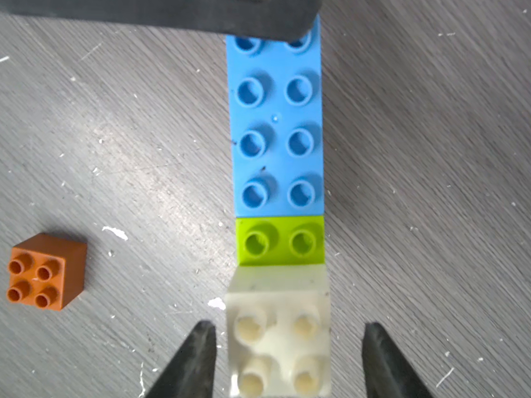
- nearer to end effector the blue brick @ [273, 69] vs the lime green brick @ [275, 241]: lime green brick
